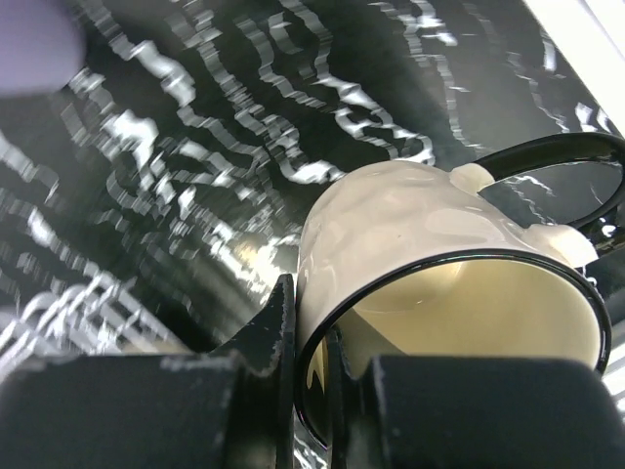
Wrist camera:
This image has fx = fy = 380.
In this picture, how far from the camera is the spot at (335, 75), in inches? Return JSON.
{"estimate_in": 10.5}
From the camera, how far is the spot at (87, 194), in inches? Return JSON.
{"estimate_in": 12.2}
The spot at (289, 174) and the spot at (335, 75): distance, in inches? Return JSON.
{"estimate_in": 3.0}
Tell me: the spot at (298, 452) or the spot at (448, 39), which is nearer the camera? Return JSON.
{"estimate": "spot at (448, 39)"}
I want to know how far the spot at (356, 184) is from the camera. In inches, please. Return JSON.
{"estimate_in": 5.5}
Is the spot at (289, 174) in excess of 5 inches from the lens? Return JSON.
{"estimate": true}
